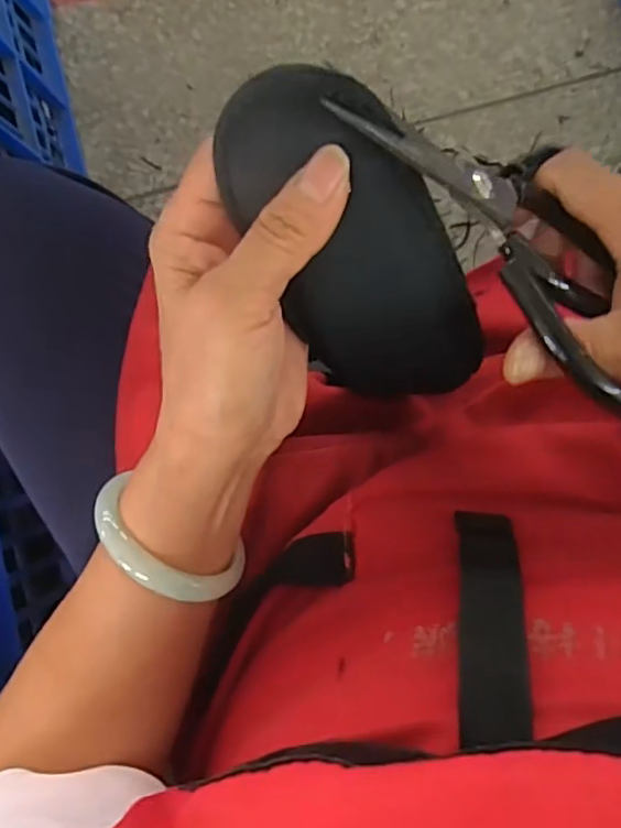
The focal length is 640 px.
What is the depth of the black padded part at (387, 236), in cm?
24.2
